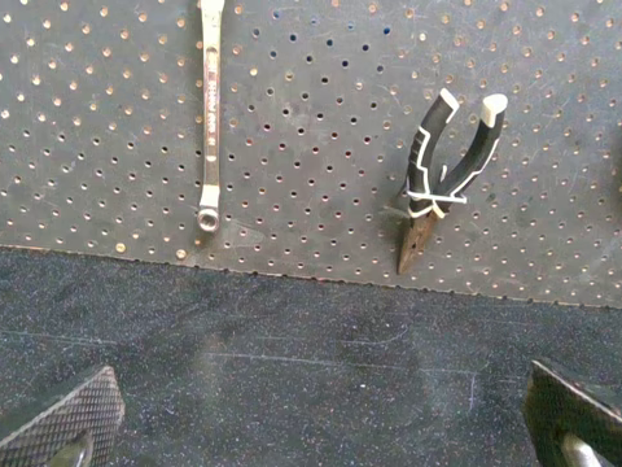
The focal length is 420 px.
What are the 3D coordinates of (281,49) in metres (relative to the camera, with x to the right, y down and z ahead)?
(-0.021, -0.130, 0.297)

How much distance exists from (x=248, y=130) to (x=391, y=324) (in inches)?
7.51

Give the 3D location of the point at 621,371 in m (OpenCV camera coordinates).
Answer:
(0.243, 0.108, 0.326)

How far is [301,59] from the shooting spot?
11.80 inches

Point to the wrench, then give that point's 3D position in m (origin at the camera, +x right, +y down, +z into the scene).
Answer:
(211,118), at (-0.073, -0.085, 0.311)

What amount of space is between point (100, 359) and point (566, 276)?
1.281 ft

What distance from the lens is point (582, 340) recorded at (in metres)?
0.352

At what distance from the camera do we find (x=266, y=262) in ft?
1.223

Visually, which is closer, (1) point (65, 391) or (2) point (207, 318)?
(1) point (65, 391)

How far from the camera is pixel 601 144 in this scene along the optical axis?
327mm

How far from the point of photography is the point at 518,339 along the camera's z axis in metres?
0.344

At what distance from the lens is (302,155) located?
1.084ft

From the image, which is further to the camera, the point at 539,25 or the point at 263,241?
the point at 263,241

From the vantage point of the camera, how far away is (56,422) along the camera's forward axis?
0.079 meters

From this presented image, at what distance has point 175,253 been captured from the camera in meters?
0.368

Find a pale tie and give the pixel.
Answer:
(426,200)

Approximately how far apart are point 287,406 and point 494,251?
0.226m

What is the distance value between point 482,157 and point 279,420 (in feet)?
0.724

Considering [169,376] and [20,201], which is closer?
[169,376]
